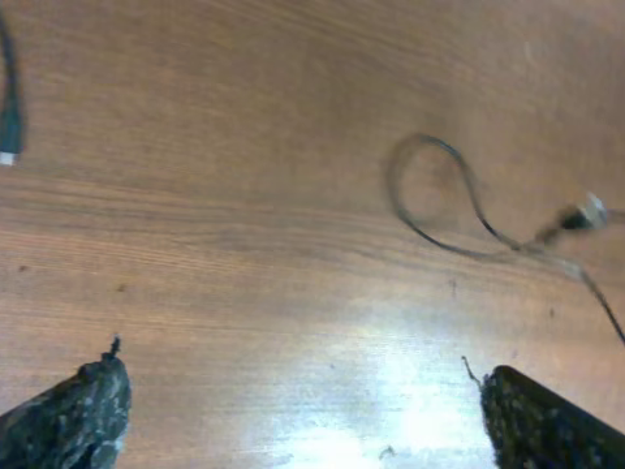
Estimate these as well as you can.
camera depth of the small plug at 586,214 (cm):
45.0
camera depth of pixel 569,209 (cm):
44.0
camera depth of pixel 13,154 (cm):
26.4
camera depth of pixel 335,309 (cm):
35.8
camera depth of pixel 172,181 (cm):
30.0
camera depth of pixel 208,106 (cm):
30.2
